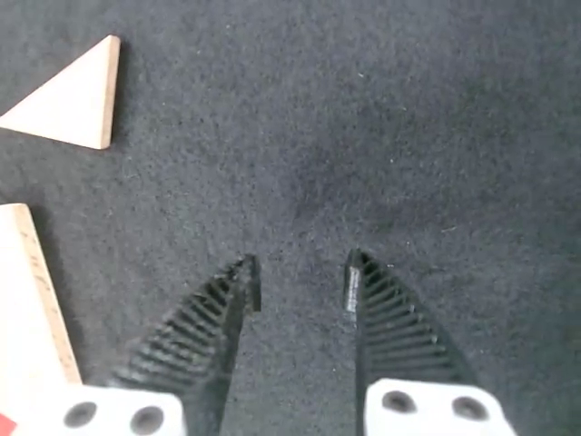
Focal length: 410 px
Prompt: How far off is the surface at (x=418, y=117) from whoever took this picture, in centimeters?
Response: 13.1 centimeters

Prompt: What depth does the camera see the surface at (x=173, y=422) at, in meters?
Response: 0.073 meters

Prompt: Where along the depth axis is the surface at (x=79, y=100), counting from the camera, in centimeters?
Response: 13.2 centimeters

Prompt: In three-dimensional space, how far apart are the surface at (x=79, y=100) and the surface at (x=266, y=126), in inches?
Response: 2.4 inches

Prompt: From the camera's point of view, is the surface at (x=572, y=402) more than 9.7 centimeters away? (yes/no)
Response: Yes

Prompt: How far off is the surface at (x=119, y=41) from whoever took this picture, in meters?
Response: 0.132 meters

